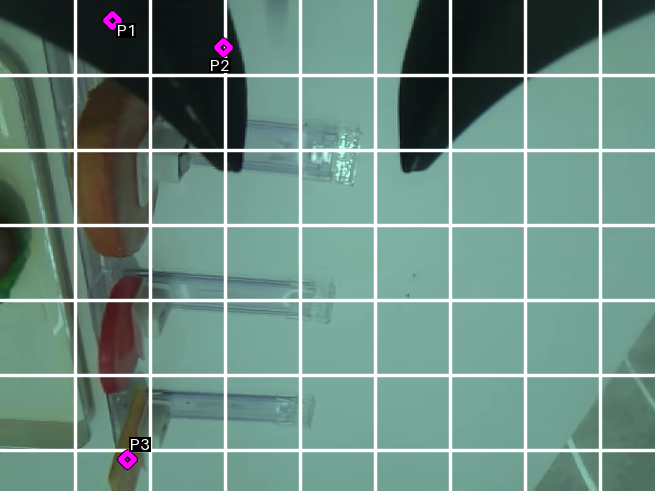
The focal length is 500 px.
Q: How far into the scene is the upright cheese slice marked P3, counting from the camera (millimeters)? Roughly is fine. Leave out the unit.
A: 406
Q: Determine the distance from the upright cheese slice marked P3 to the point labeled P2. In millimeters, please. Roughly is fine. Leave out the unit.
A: 390
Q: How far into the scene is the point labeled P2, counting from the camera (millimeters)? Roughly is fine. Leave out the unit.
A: 99
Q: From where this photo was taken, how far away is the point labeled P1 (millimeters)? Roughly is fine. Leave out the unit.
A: 62
